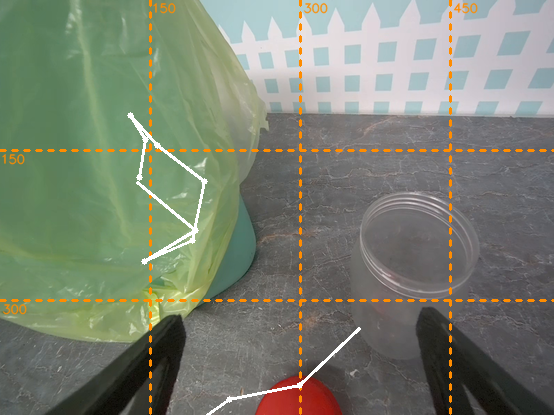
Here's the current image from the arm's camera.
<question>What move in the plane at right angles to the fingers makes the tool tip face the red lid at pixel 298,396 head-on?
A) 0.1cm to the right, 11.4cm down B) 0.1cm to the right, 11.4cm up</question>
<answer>A</answer>
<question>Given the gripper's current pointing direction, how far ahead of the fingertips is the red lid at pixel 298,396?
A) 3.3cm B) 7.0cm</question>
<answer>A</answer>
